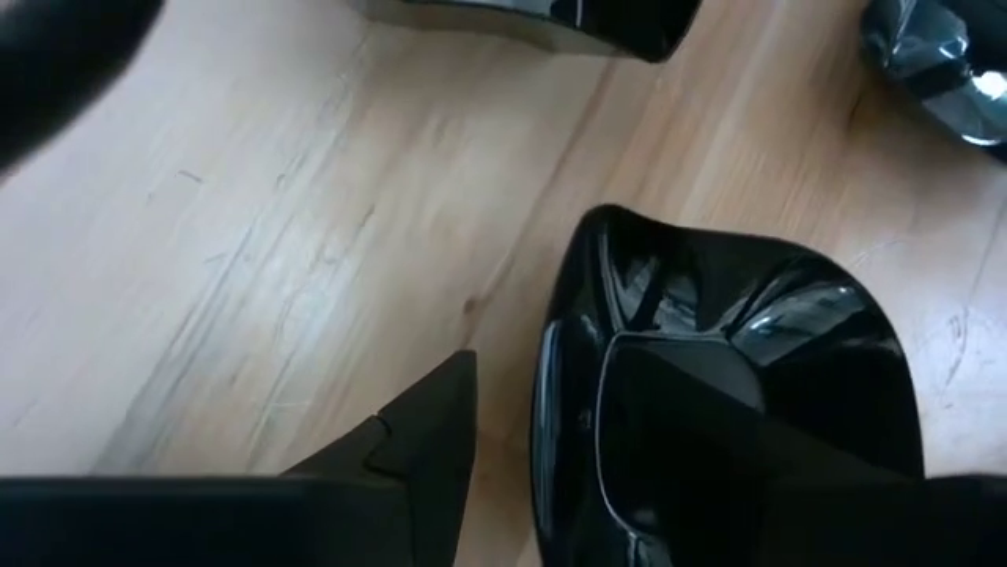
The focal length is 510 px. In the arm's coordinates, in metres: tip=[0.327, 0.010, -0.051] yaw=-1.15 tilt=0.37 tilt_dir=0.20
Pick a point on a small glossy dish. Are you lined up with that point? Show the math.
Small glossy dish: pixel (792, 363)
Where the gripper would land: (554, 377)
Offset right in the image ≈ 0.051 m
Offset up in the image ≈ 0.004 m
Image right, in the arm's axes = (cos(yaw), sin(yaw)) = (cos(-1.15), sin(-1.15)) = (0.408, -0.913)
Image up, in the arm's axes = (-sin(yaw), cos(yaw)) = (0.913, 0.408)
Move = offset right × image right + offset up × image up = 0.051 × (0.408, -0.913) + 0.004 × (0.913, 0.408) = (0.024, -0.045) m
Goal = tip + move = (0.327, 0.010) + (0.024, -0.045) = (0.351, -0.035) m
Distance to move = √(0.024² + (-0.045)²) = 0.051 m
Lined up (within 0.02 m)? 0.051 ≥ 0.02, so no
